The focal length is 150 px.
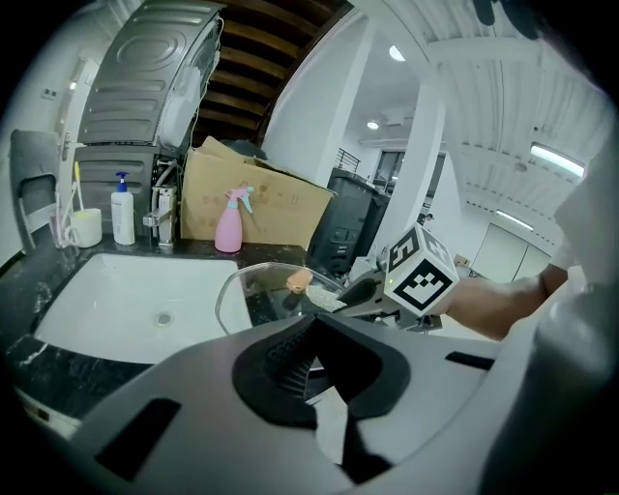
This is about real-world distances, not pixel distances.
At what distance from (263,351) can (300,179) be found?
0.520m

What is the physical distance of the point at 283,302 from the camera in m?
0.299

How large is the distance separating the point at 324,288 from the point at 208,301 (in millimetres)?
286

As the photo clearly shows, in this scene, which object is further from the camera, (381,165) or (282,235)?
(381,165)

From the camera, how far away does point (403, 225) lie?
1154 millimetres

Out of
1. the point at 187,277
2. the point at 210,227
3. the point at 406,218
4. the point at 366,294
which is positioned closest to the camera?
the point at 366,294

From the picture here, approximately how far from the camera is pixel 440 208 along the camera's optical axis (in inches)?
157.33

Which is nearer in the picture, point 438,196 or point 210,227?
point 210,227

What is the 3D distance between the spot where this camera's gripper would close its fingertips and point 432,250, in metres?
0.132

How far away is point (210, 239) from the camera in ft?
1.473

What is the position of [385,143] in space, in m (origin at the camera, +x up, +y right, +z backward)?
(3.960, 2.884, -4.735)

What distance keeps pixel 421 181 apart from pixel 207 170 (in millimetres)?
1438

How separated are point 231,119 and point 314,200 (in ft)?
6.632

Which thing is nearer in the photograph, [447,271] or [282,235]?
[447,271]

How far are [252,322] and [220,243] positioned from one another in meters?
0.287

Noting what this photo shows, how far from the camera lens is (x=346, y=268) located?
145.6 centimetres

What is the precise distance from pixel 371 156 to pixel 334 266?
247.41 inches

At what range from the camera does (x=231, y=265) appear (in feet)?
1.249

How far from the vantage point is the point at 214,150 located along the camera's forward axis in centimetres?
62.8

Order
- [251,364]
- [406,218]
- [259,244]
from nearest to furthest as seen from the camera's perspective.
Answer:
1. [251,364]
2. [259,244]
3. [406,218]

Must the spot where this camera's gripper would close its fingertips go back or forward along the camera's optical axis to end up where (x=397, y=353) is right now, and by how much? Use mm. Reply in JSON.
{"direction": "back", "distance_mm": 63}

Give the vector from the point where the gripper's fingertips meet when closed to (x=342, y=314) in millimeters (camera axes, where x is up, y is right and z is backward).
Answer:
(-60, 41, -108)

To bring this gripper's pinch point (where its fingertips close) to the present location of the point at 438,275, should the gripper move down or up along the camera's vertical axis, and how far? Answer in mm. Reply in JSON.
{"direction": "up", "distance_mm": 20}

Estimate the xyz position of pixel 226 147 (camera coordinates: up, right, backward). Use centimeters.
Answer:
(55.8, -49.1, -68.3)

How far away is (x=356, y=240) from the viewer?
4.489 ft

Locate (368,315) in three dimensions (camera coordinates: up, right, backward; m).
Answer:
(-0.104, 0.081, -0.192)

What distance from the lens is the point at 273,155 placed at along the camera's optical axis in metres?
1.415
